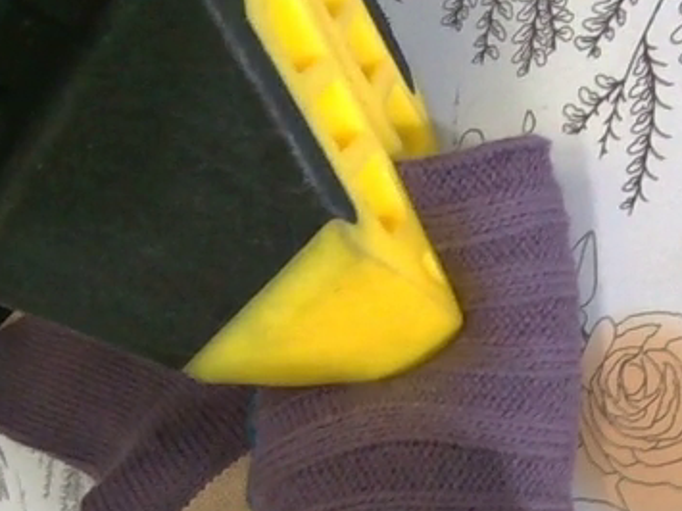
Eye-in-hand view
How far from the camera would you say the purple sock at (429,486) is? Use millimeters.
About 92 mm
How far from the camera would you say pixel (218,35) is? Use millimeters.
About 78 mm
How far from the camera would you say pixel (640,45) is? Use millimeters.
About 115 mm
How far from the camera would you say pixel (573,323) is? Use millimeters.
About 106 mm
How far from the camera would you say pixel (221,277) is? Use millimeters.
About 94 mm
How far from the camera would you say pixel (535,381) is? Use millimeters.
About 100 mm
